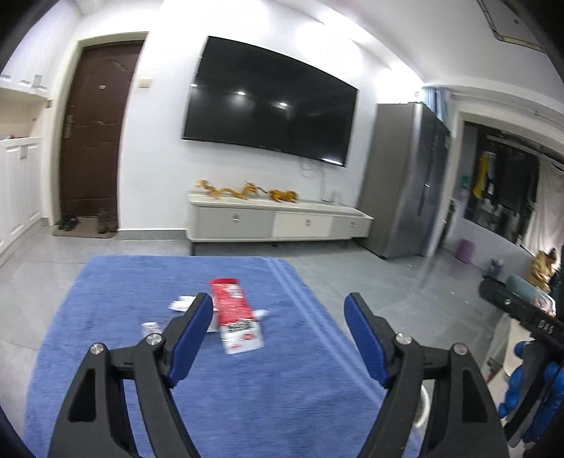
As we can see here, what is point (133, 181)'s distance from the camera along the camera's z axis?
1.347m

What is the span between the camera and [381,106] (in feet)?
6.411

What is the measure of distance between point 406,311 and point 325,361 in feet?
4.327

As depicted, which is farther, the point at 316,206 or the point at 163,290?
the point at 316,206

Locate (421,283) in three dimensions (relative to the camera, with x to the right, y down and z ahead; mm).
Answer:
(1387, 449, 1744)

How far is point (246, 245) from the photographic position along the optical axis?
1863 millimetres

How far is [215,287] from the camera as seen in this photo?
0.381 meters

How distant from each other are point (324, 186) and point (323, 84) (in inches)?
41.07

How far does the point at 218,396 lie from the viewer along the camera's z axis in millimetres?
233

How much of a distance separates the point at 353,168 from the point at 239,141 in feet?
4.327

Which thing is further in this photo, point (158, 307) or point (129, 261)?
point (129, 261)

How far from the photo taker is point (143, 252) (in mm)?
1380

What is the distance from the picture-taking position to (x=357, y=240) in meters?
2.463

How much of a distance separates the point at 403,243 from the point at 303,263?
1.286 meters

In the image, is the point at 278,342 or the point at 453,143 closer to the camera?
the point at 278,342

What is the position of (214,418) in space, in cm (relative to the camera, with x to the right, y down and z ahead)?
(-8.3, 23.6, 19.9)

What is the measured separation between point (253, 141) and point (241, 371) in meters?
1.621

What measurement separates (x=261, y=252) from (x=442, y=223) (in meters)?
2.554

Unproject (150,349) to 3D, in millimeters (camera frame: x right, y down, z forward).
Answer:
(-48, 42, 63)

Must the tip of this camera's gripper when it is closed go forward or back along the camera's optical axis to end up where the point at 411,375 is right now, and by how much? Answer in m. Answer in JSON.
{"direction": "back", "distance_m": 0.078}

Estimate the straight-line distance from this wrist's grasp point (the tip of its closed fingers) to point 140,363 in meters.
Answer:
0.090

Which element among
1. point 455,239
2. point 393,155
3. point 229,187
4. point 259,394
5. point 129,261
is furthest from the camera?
point 455,239

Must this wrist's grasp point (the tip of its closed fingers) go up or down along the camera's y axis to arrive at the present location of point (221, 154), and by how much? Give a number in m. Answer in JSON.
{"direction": "up", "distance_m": 0.693}

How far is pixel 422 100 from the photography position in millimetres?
2105

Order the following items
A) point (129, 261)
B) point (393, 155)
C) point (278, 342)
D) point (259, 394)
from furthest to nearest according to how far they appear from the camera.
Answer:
point (393, 155) > point (129, 261) > point (278, 342) > point (259, 394)

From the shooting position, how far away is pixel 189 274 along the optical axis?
0.495 m

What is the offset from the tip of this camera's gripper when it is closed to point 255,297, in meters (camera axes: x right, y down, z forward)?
(-0.052, 0.100, 0.338)
